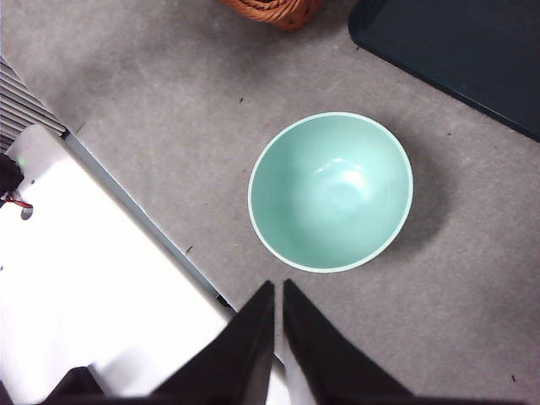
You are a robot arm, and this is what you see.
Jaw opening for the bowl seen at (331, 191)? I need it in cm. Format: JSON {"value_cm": 11.4}
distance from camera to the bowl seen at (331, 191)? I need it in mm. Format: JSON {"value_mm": 324}
